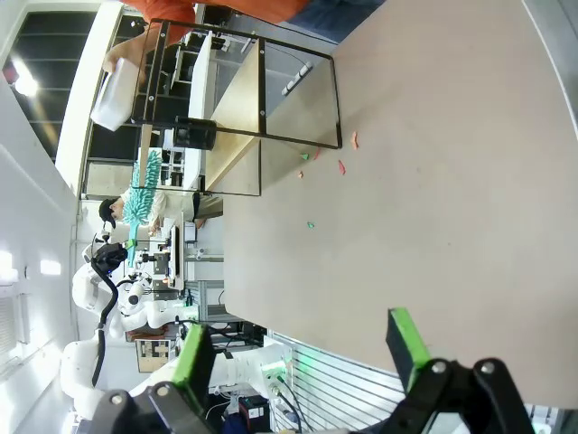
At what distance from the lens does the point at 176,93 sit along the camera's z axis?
595.4 cm

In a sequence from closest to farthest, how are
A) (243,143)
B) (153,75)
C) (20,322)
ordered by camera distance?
(153,75)
(243,143)
(20,322)

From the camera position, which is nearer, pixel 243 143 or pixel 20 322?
pixel 243 143

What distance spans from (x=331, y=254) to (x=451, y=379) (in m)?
0.506

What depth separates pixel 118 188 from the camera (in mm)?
5476

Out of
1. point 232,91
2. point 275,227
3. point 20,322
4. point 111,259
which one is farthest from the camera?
point 20,322

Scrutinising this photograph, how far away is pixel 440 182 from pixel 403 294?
0.163 meters

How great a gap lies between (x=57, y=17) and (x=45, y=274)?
16.544ft

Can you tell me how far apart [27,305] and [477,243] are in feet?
13.114

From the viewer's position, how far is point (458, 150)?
0.352m

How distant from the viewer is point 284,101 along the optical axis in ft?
2.646

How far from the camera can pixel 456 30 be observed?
33.4cm

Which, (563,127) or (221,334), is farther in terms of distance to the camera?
(221,334)

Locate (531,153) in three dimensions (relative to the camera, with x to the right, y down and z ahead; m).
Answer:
(0.250, -0.073, 0.263)

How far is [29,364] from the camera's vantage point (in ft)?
8.465

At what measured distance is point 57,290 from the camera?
13.310ft

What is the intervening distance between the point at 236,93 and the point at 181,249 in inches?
78.86

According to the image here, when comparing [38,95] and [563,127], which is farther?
[38,95]

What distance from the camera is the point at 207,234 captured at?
11.112ft

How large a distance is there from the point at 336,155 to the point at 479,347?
41.3cm

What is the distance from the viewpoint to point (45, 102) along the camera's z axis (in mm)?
4457

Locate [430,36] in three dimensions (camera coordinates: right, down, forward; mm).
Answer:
(200, -266, 377)

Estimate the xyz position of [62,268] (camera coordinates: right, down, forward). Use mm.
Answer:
(-3730, 744, 4393)
